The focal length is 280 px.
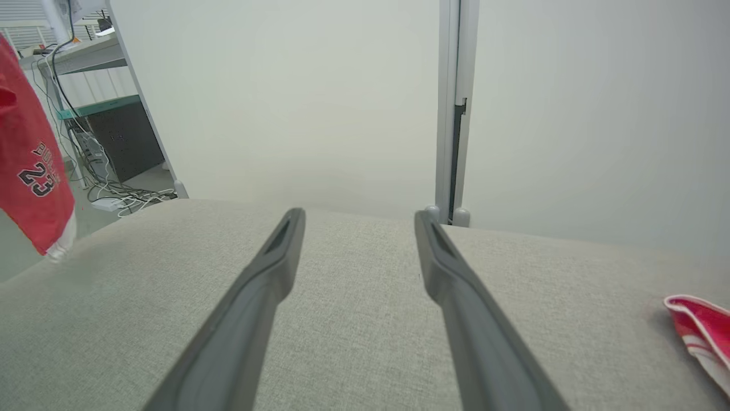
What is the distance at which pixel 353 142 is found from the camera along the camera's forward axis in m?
0.71

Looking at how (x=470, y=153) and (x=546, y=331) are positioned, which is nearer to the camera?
(x=546, y=331)

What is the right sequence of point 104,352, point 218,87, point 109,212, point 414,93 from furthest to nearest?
point 109,212
point 218,87
point 414,93
point 104,352

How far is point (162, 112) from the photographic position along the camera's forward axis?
0.94m

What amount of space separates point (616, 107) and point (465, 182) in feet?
0.98

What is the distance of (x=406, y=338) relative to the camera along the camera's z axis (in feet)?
0.79

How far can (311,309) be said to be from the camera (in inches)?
10.96

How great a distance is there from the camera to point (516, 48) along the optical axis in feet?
1.63

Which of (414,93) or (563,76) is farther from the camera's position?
(414,93)

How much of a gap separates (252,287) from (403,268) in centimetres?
27.1

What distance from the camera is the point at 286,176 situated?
85.2cm

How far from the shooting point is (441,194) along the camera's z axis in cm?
69.0

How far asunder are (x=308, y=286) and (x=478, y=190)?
48.7cm

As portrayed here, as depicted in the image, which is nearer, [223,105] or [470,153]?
[470,153]

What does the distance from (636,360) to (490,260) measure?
0.15 m

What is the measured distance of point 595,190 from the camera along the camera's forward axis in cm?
55.0

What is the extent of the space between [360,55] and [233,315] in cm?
64.6

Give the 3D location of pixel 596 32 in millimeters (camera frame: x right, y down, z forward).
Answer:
(388, -280, 442)

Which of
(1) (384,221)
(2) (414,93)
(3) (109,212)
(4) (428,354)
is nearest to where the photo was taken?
(4) (428,354)

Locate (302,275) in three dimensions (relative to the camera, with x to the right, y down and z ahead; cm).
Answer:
(-7.2, 8.7, 32.7)

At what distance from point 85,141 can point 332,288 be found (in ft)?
7.45

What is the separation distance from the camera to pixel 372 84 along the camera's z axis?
24.70 inches

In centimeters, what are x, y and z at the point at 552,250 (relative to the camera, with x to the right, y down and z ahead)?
(24.1, 6.3, 34.8)
